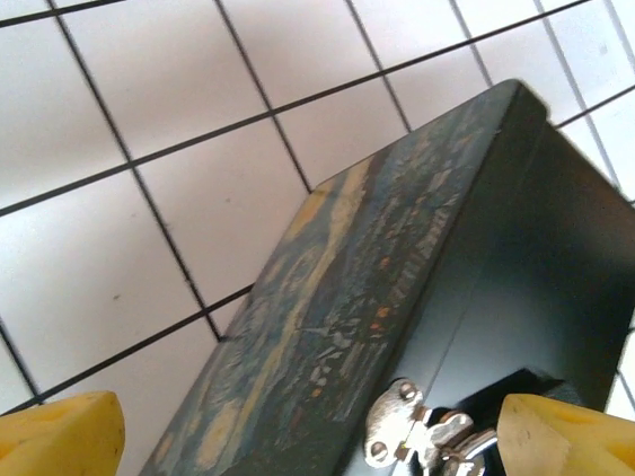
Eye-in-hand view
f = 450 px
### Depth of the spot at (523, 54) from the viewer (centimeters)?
About 41.2 centimeters from the camera.

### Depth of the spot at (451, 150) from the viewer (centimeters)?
About 16.2 centimeters from the camera.

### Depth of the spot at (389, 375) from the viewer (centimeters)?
About 11.3 centimeters from the camera.

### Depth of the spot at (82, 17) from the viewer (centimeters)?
About 26.8 centimeters from the camera.

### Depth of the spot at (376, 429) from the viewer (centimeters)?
About 10.8 centimeters from the camera.

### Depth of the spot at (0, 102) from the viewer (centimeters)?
About 24.5 centimeters from the camera.

